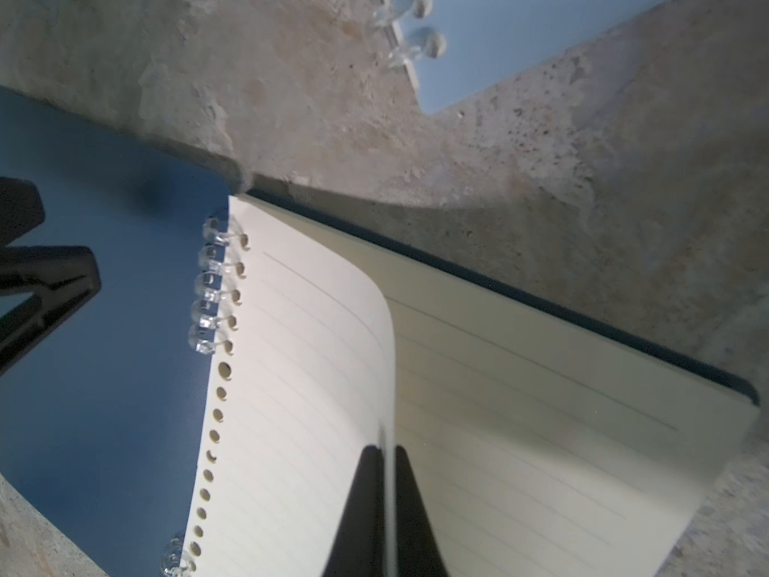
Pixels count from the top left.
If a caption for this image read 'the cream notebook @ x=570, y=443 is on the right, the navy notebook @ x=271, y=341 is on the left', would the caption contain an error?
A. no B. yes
A.
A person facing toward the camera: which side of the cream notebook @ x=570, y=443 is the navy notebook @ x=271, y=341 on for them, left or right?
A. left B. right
B.
